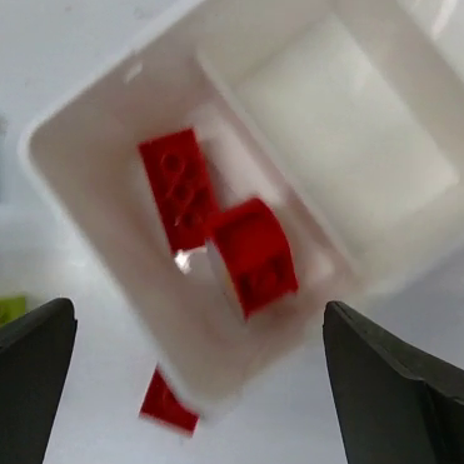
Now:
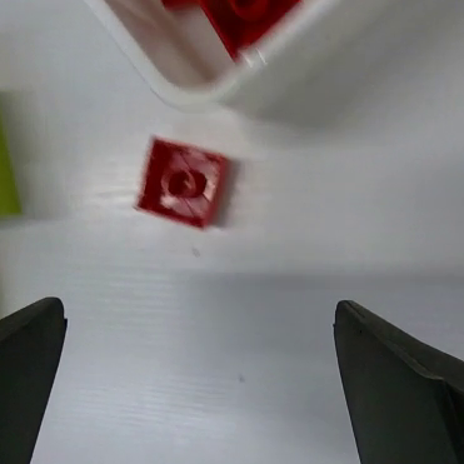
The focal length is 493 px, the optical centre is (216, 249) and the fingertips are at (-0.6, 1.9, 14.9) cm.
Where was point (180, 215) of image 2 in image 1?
[174, 418]
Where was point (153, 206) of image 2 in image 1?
[152, 410]
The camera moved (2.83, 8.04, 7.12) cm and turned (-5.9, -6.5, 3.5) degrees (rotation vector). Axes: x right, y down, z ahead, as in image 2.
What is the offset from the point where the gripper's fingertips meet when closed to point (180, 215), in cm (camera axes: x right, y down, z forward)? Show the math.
In image 1: (174, 418)
Lens distortion: small
Corrected for the turn = (174, 418) rotated by (5.9, 6.5, -3.5) degrees = (239, 363)
Disparity in y = 363 - 215 = 148 px
Pixels from centre = 363 - 249 = 114 px
Depth = (focal length * move down - pixels from centre * move ahead) / disparity = (493 * 8.04 - 114 * 7.12) / 148 = (3963.72 - 811.68) / 148 = 3152.04 / 148 = 21.3 cm
Right of the camera = (x - centre x) * depth / focal length = (180 - 216) * 21.3 / 493 = -1.6 cm
Down from the camera = (y - centre y) * depth / focal length = (215 - 249) * 21.3 / 493 = -1.5 cm
Offset = (right, down, depth) - fingertips = (-1.6, -1.5, 21.3) - (-0.6, 1.9, 14.9) = (-1.0, -3.4, 6.4) cm
Is that point where the fingertips would close? no
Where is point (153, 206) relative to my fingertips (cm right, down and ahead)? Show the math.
In image 1: (152, 410)
Lens distortion: small
Corrected for the turn = (152, 410) rotated by (5.9, 6.5, -3.5) degrees = (217, 356)
Disparity in y = 356 - 206 = 150 px
Pixels from centre = 356 - 249 = 107 px
Depth = (focal length * move down - pixels from centre * move ahead) / disparity = (493 * 8.04 - 107 * 7.12) / 150 = (3963.72 - 761.84) / 150 = 3201.88 / 150 = 21.3 cm
Right of the camera = (x - centre x) * depth / focal length = (153 - 216) * 21.3 / 493 = -2.7 cm
Down from the camera = (y - centre y) * depth / focal length = (206 - 249) * 21.3 / 493 = -1.9 cm
Offset = (right, down, depth) - fingertips = (-2.7, -1.9, 21.3) - (-0.6, 1.9, 14.9) = (-2.1, -3.8, 6.4) cm
Is that point where the fingertips would close? no
